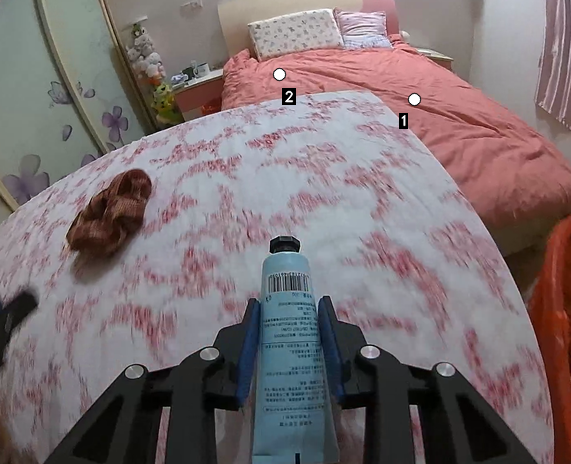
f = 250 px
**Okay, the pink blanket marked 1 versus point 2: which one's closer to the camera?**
The pink blanket marked 1.

